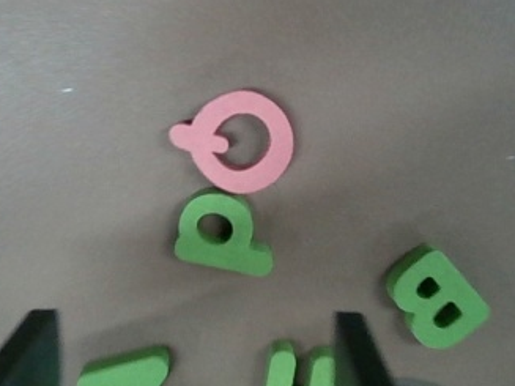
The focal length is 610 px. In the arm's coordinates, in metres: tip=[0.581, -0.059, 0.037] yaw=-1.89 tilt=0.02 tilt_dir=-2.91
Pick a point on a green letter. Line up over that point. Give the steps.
Green letter: pixel (131, 375)
Spot straight below the gripper: (202, 294)
Offset right in the image ≈ -0.024 m
Offset up in the image ≈ -0.026 m
Image right, in the arm's axes = (cos(yaw), sin(yaw)) = (cos(-1.89), sin(-1.89)) = (-0.314, -0.949)
Image up, in the arm's axes = (-sin(yaw), cos(yaw)) = (0.949, -0.314)
Move = offset right · image right + offset up · image up = -0.024 · (-0.314, -0.949) + (-0.026) · (0.949, -0.314) = (-0.017, 0.031) m
New position = tip + move = (0.581, -0.059) + (-0.017, 0.031) = (0.564, -0.028) m
Length of the move = √((-0.017)² + 0.031²) = 0.035 m
Lined up before moving (within 0.02 m)? 0.035 ≥ 0.02, so no
